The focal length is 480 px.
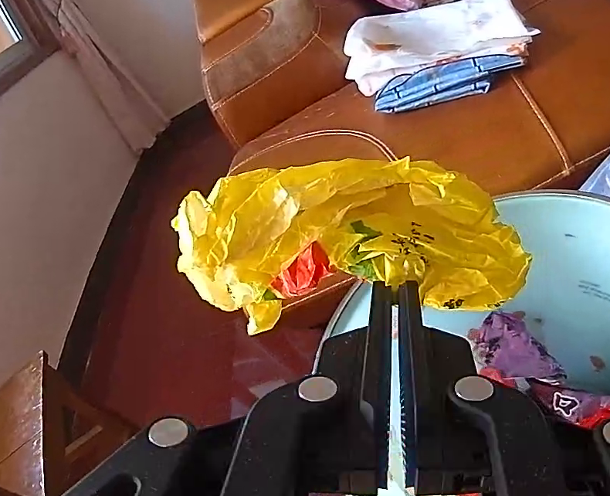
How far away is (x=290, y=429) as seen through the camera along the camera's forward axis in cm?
7.4

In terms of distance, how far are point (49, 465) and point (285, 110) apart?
91.3cm

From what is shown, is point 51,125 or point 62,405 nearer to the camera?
point 62,405

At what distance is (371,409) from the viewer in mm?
85

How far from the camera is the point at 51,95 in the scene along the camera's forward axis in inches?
74.95

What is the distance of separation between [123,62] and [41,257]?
1.335 meters

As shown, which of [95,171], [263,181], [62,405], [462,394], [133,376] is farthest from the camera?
[95,171]

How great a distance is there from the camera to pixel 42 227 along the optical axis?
1.636 m

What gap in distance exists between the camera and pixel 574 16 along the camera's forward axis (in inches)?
31.11

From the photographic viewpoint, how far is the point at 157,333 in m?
1.526

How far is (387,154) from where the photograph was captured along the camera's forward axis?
2.682ft

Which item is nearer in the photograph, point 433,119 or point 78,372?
point 433,119

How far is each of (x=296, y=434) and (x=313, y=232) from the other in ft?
0.236

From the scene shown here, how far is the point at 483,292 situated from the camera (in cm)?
12.8

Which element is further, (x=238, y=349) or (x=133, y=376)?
(x=133, y=376)

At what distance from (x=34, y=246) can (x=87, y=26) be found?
122.4cm

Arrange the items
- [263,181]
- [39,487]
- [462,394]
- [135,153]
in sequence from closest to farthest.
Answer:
[462,394]
[263,181]
[39,487]
[135,153]

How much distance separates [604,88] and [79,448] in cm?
129.2

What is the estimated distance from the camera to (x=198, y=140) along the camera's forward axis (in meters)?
2.491

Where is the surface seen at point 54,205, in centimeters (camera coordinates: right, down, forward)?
(-102.8, -13.5, 174.8)

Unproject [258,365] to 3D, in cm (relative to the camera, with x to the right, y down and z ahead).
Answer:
(-12.7, 30.3, 121.4)

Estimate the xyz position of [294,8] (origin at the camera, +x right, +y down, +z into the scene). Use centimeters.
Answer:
(-4.3, -58.8, 108.5)

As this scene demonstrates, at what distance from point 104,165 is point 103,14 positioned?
865mm
